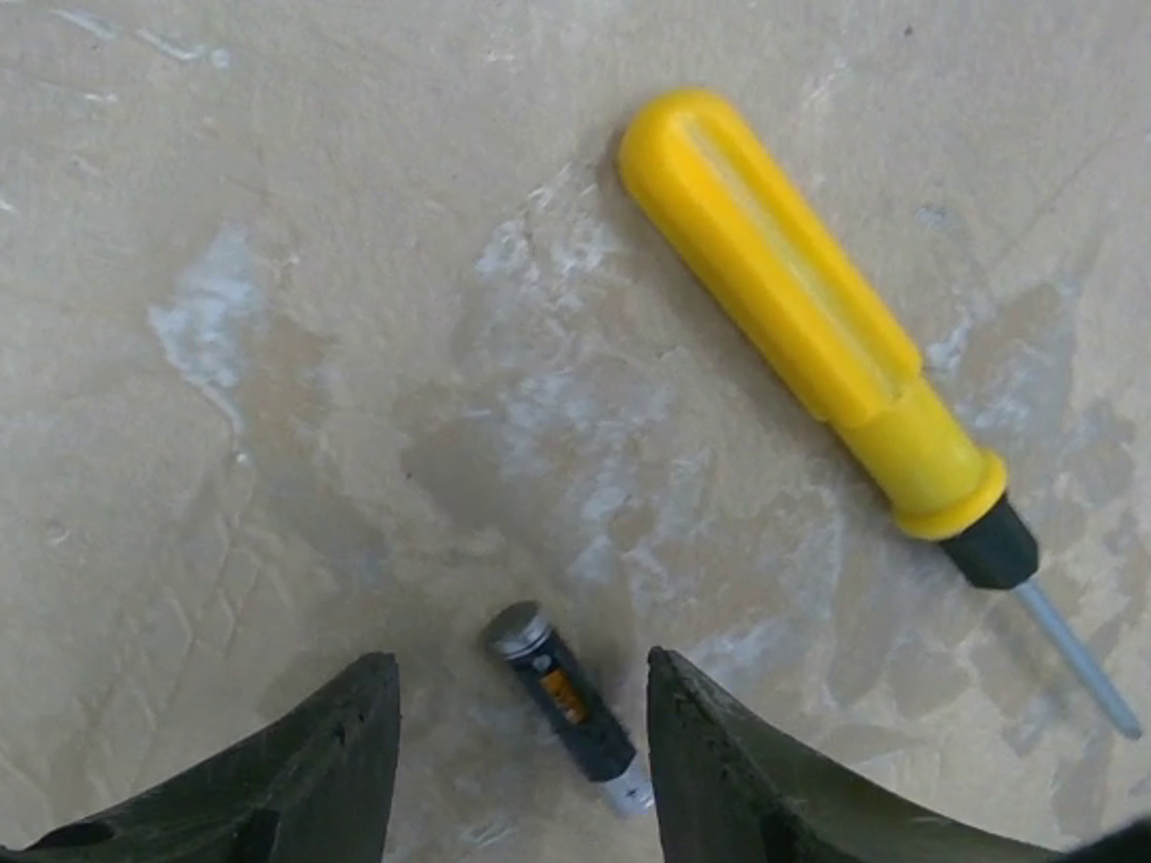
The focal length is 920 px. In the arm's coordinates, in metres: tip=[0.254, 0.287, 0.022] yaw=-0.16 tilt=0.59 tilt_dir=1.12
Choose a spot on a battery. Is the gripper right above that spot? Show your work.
Battery: at (564, 714)
Going straight down, the gripper lands at: (518, 668)
Gap right in the image ≈ 0.007 m
Gap up in the image ≈ -0.008 m
Image right, in the arm's axes = (cos(yaw), sin(yaw)) = (cos(-0.16), sin(-0.16)) = (0.987, -0.159)
Image up, in the arm's axes = (-sin(yaw), cos(yaw)) = (0.159, 0.987)
Move = gap right · image right + gap up · image up = 0.007 · (0.987, -0.159) + (-0.008) · (0.159, 0.987) = (0.006, -0.009) m
New position = tip + move = (0.254, 0.287) + (0.006, -0.009) = (0.260, 0.278) m
Length of the move = √(0.006² + (-0.009)²) = 0.011 m
Lined up (within 0.02 m)? 0.011 < 0.02, so yes
